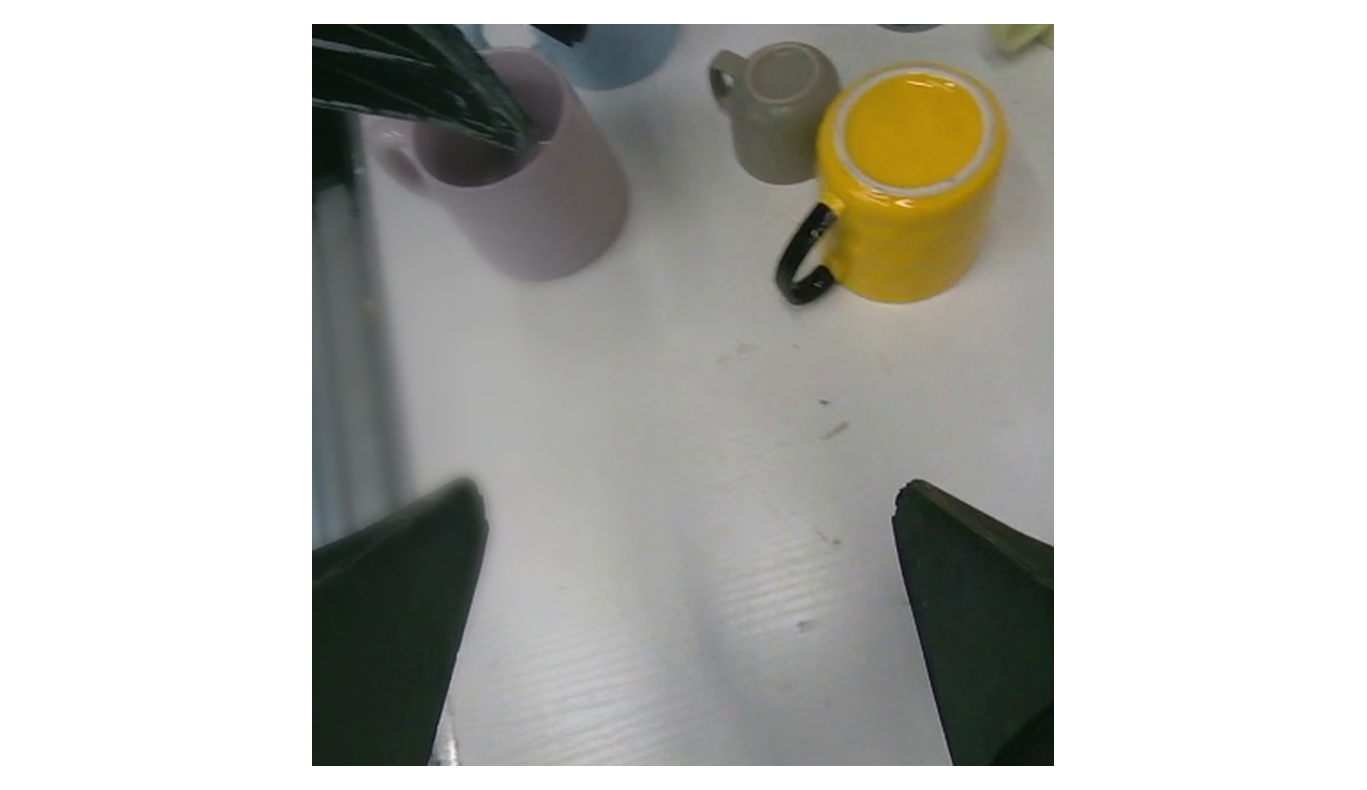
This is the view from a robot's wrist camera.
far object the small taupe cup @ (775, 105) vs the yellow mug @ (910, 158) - The small taupe cup.
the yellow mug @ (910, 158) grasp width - 8 centimetres.
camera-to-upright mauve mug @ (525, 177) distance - 34 centimetres.
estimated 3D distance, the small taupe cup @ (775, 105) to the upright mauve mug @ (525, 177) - 14 centimetres.
